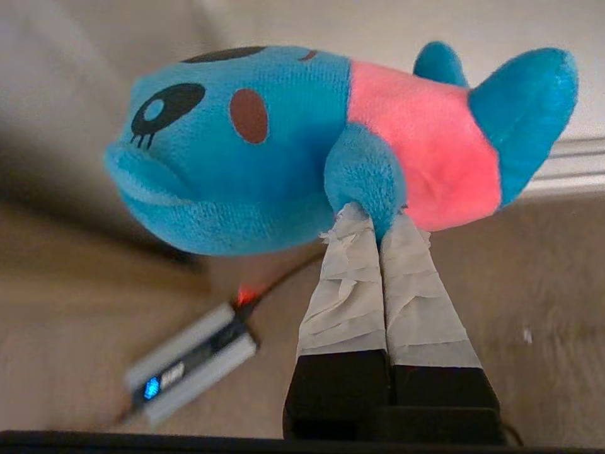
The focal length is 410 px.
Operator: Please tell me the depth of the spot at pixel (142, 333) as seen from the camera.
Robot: About 31.7in.
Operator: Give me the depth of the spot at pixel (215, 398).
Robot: Close to 30.5in.
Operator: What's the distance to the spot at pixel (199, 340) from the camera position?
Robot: I'd say 29.3in.
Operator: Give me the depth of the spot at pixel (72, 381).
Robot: It's 31.3in away.
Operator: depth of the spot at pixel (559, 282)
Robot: Its depth is about 30.9in.
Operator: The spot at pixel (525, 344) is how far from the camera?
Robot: About 30.1in from the camera.
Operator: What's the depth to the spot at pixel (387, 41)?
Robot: It's about 32.0in away.
